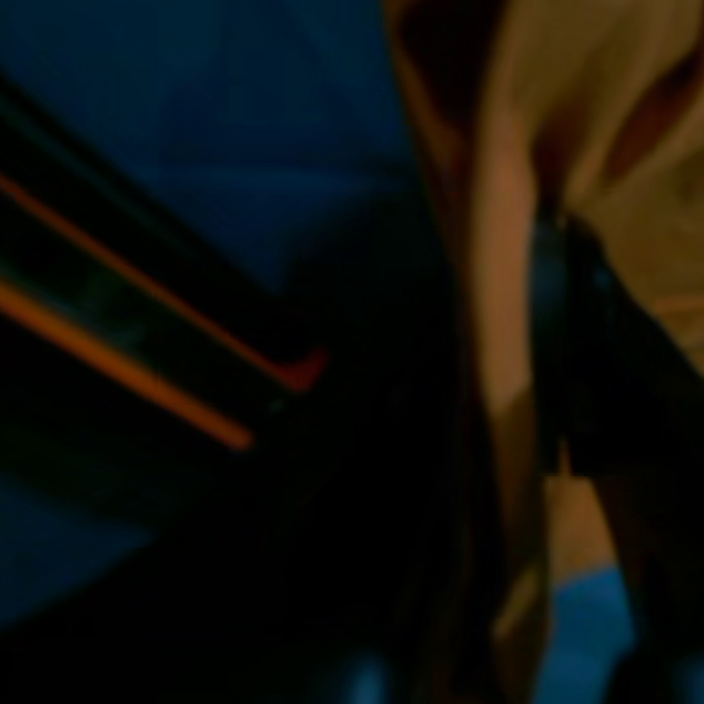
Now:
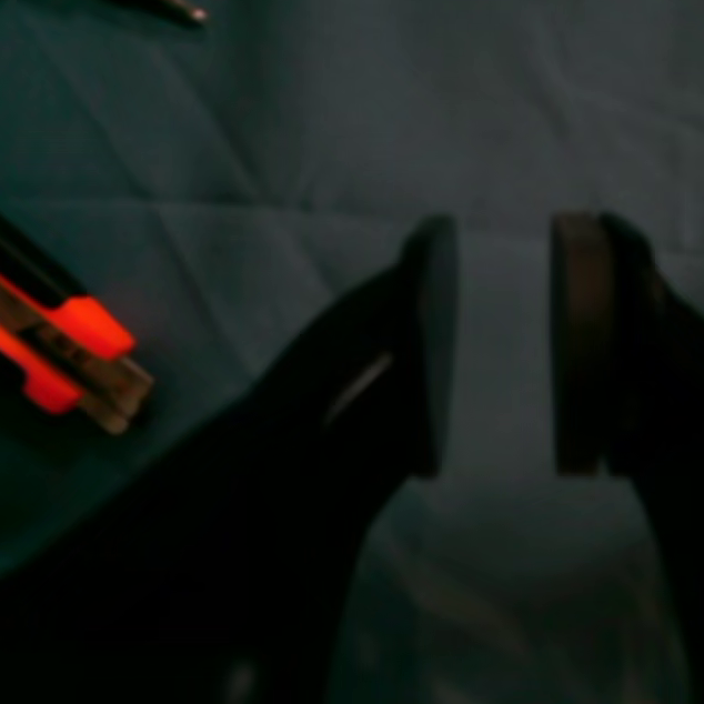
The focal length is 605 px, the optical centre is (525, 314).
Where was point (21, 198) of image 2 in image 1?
[167, 164]
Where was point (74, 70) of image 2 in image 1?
out of view
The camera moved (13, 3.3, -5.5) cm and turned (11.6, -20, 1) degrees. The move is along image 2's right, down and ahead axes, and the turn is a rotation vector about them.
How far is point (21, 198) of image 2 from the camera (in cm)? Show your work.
Same point in image 1: (167, 164)
Lens distortion: small
Corrected for the turn = (167, 164) rotated by (-11.6, 20, -1) degrees = (416, 305)
Disparity in x = 416 - 21 = 395 px
Pixels from centre = 416 - 525 = -109 px
Depth = (focal length * move right - pixels from centre * move ahead) / disparity = (605 * 13 - (-109) * (-5.5)) / 395 = (7865 - 599.5) / 395 = 7265.5 / 395 = 18.4 cm
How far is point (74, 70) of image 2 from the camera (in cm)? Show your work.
Same point in image 1: out of view, so can't triangulate
Estimated depth ≈ 18.2 cm
